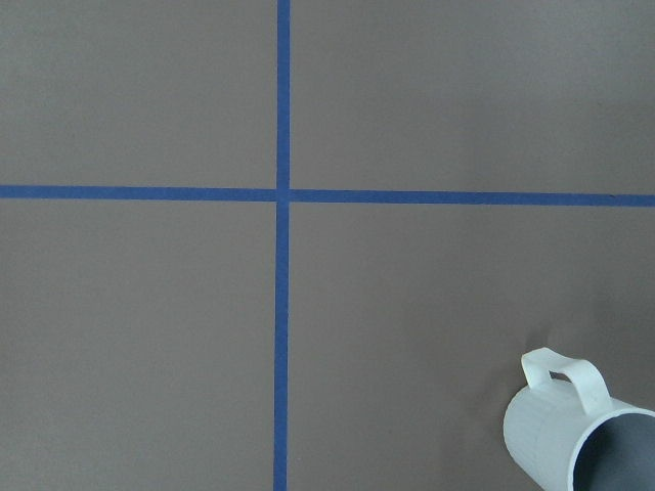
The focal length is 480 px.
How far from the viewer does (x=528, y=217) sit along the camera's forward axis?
0.379 meters

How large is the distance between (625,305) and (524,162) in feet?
0.463

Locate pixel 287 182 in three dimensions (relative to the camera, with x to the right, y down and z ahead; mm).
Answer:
(-32, -51, 367)

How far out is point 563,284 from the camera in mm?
378

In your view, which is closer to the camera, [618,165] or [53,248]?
[53,248]

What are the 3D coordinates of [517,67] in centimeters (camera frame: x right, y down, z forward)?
(15.3, -14.7, 38.4)

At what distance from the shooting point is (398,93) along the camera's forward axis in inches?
14.82

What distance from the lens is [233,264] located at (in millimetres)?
361

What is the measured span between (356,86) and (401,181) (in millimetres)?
83

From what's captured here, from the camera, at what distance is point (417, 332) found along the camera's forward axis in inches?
14.50

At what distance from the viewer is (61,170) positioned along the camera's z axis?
1.167ft

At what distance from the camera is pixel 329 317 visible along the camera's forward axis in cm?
36.4

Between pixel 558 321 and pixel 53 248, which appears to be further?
pixel 558 321

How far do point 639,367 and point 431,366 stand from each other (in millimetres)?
170

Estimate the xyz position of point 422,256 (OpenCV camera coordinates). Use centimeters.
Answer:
(7.3, 0.6, 37.2)

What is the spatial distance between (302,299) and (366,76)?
0.597 feet

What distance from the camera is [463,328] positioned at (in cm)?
37.1

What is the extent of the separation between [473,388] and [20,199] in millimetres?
371

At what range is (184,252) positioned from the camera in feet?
1.179

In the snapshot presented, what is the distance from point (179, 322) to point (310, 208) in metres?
0.131
